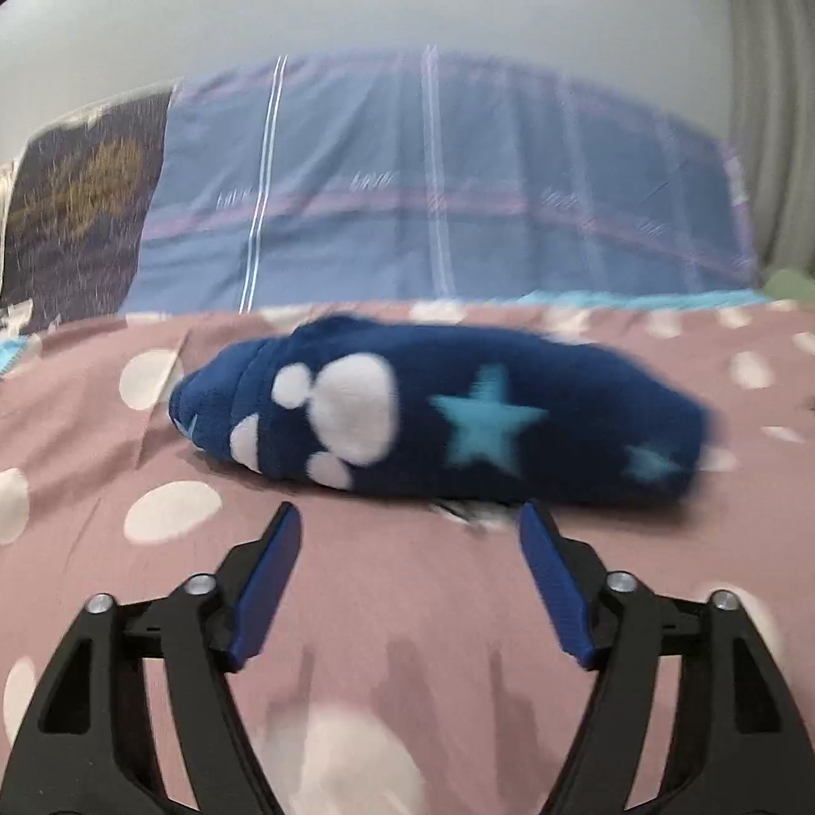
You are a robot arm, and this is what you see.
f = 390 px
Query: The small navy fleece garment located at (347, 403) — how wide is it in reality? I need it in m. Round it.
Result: Approximately 0.10 m
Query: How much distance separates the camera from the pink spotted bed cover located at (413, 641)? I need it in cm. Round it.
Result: Approximately 15 cm
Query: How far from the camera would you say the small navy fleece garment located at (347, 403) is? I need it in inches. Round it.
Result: Approximately 9 in
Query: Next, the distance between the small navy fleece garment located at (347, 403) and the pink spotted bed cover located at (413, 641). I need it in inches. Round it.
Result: Approximately 5 in
